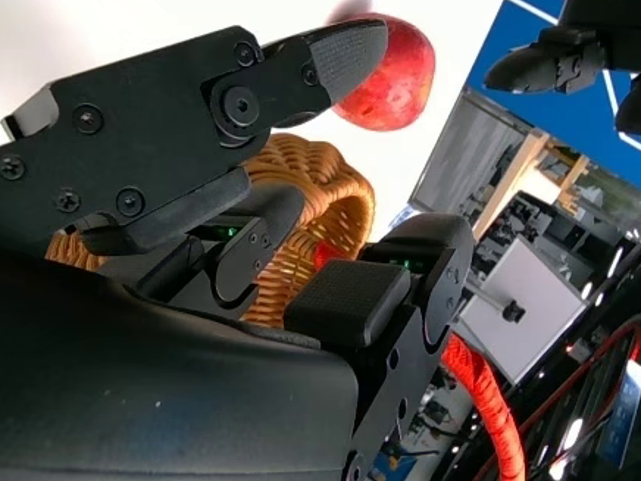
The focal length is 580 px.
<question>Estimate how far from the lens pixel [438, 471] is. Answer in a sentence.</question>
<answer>Pixel [438, 471] sits about 190.7 inches away.</answer>
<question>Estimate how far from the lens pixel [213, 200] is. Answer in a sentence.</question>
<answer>Pixel [213, 200] sits about 3.5 inches away.</answer>
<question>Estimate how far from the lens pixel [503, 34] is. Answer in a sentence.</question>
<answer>Pixel [503, 34] sits about 45.7 inches away.</answer>
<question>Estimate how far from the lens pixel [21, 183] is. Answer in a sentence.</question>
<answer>Pixel [21, 183] sits about 2.7 inches away.</answer>
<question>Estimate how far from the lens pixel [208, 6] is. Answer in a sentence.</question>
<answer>Pixel [208, 6] sits about 10.3 inches away.</answer>
